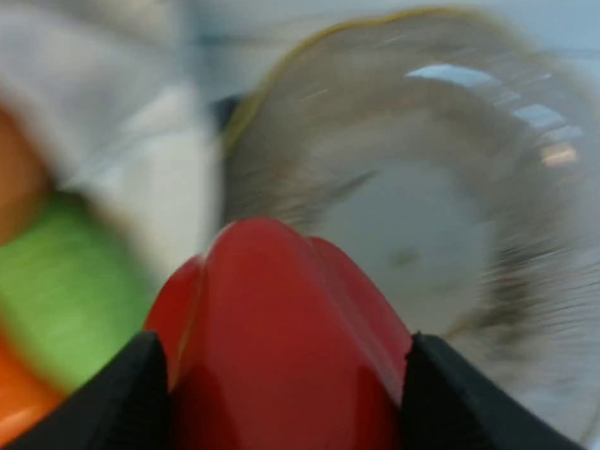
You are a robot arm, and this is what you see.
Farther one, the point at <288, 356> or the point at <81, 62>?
Measured from the camera, the farther of the point at <288, 356> and the point at <81, 62> is the point at <81, 62>.
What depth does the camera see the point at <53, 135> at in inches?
The distance from the camera to the point at <53, 135> is 8 inches.
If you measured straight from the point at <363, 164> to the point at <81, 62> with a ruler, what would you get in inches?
The estimated distance from the point at <81, 62> to the point at <363, 164> is 7 inches.
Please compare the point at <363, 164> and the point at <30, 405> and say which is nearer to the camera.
Comparing how far the point at <363, 164> and the point at <30, 405> are from the camera, the nearer is the point at <30, 405>.
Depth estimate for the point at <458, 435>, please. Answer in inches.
The depth of the point at <458, 435> is 3 inches.
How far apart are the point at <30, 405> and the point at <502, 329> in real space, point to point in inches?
A string stretched from the point at <30, 405> to the point at <502, 329> would measure 10 inches.
